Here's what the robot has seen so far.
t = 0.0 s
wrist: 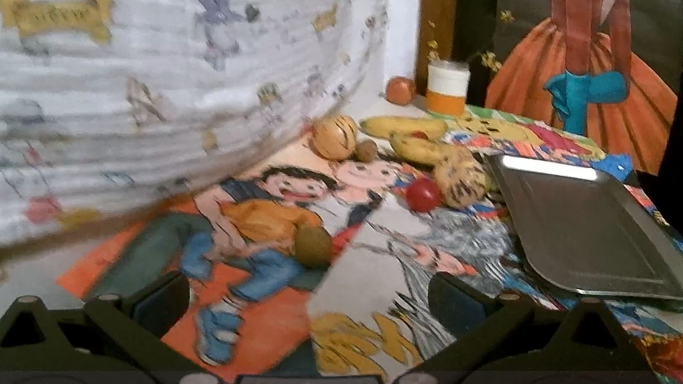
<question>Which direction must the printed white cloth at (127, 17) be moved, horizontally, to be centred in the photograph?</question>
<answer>right</answer>
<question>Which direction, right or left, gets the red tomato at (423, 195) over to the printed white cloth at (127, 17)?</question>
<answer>left</answer>
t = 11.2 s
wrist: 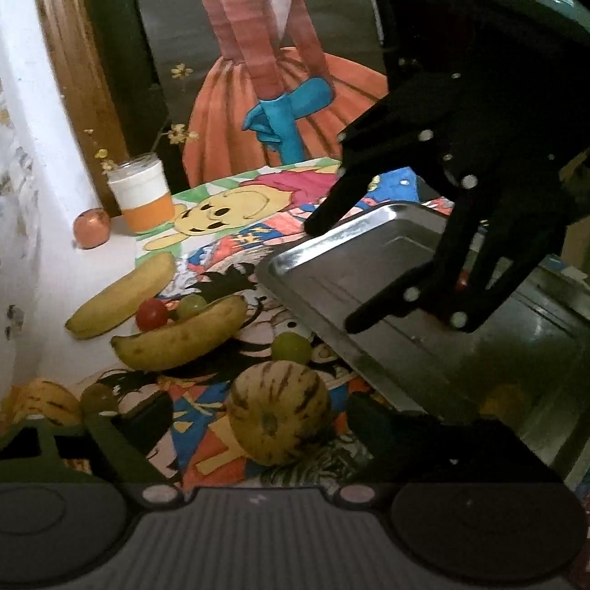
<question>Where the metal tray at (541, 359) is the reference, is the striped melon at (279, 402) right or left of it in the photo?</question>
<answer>left</answer>
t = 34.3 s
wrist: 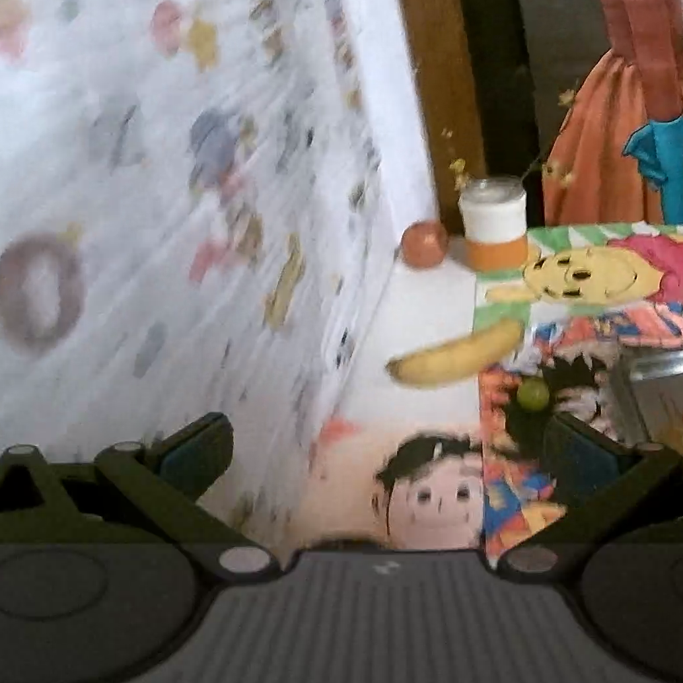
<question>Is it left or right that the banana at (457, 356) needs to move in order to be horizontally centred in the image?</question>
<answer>left</answer>
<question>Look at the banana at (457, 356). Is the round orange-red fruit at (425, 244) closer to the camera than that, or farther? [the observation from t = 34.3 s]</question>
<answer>farther</answer>
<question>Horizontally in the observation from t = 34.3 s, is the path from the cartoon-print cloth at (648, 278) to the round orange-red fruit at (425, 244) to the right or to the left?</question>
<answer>left</answer>
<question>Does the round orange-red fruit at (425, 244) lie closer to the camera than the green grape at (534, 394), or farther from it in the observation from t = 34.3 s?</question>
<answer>farther</answer>
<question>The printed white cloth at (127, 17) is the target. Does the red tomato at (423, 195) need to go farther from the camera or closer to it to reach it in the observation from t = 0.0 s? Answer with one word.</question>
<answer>closer</answer>
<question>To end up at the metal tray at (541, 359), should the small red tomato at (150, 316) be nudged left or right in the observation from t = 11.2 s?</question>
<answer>right</answer>
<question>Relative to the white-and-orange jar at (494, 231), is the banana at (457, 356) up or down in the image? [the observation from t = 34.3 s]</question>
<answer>down</answer>
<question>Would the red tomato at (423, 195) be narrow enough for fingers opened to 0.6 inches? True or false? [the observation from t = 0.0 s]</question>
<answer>False.</answer>
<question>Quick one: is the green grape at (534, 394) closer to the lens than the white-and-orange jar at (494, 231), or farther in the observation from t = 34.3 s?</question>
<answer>closer</answer>
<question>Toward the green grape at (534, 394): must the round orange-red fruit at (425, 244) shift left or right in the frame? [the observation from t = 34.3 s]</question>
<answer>right</answer>
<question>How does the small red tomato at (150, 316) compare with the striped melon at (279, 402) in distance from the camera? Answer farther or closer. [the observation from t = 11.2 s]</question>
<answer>farther</answer>
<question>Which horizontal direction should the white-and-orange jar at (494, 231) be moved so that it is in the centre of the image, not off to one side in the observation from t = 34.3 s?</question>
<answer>left</answer>
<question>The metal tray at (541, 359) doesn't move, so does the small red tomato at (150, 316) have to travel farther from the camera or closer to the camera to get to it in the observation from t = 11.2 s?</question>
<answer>closer</answer>
